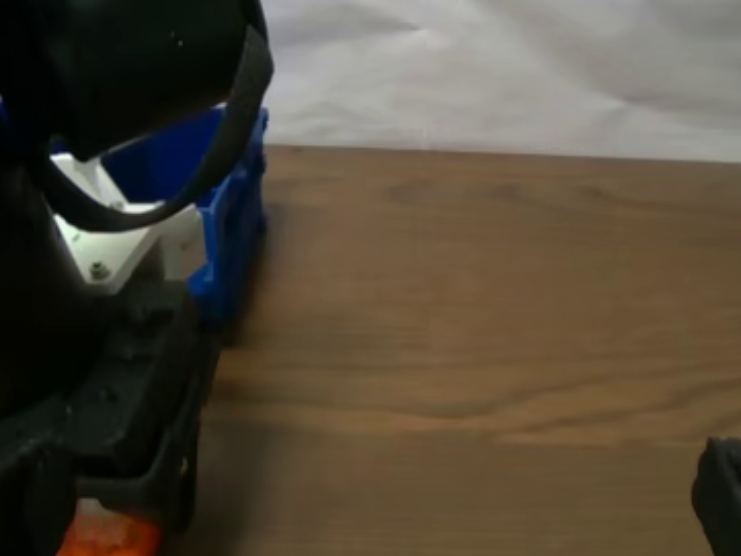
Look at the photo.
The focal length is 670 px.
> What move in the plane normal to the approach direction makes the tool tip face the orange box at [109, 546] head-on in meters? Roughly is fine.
left by 0.11; down by 0.14
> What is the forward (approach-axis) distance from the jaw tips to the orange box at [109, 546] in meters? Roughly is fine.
0.09
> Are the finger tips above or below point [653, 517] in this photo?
above
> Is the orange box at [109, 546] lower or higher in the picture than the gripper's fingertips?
lower
